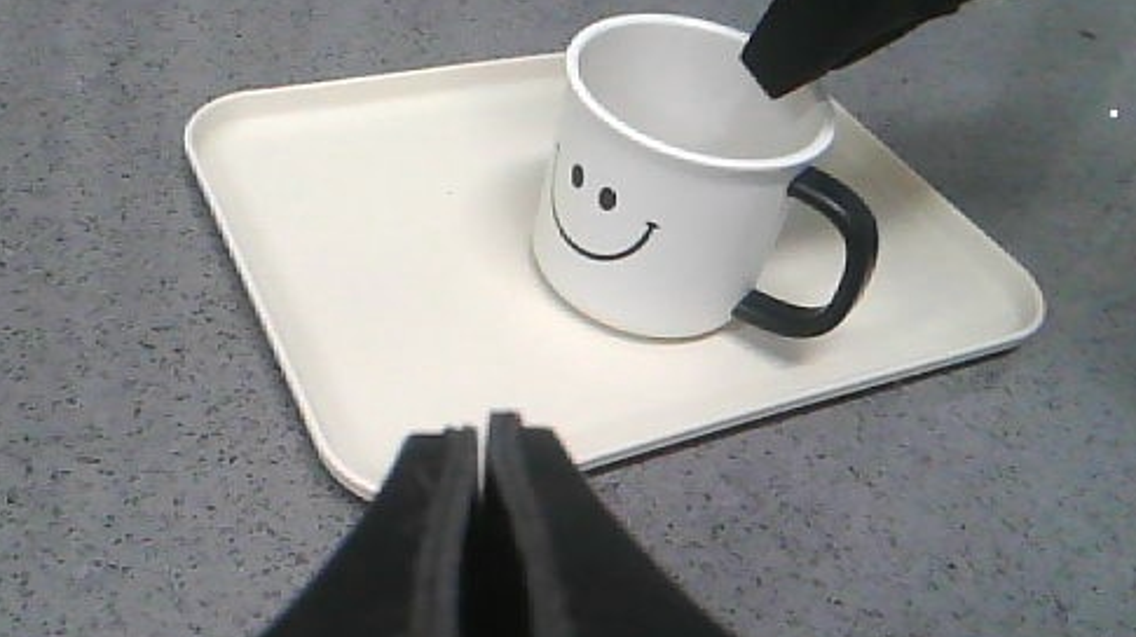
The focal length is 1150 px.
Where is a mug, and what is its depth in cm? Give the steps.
Location: (678, 167)
Endpoints: (552, 155), (869, 214)
Apparent size = sqrt((869 - 552)**2 + (214 - 155)**2) = 322 px
Real size ~ 10.6 cm
Depth = focal length * real size / apparent size = 1150 * 10.6 / 322 = 37.9 cm
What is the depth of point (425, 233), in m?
0.444
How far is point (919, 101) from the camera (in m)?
0.594
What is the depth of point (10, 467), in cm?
33.6
